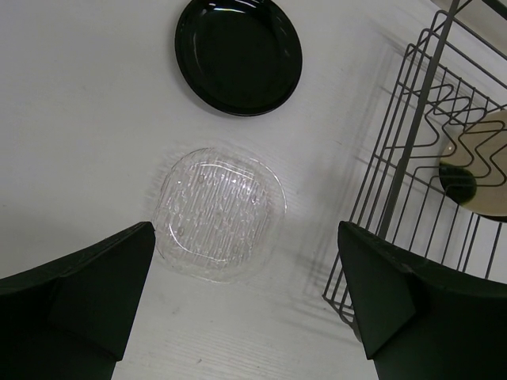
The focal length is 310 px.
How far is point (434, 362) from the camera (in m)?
0.073
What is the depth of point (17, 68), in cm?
29.7
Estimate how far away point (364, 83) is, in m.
0.420
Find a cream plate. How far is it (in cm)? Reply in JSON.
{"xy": [491, 182], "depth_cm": 39.6}
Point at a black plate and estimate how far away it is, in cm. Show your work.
Location: (238, 55)
Endpoints: (177, 58), (302, 58)
Size in the image = 302 − 177 = 125 px
Actual size ≈ 14.8 cm
Distance = focal length × actual size / size in the image = 310 × 14.8 / 125 = 36.7 cm
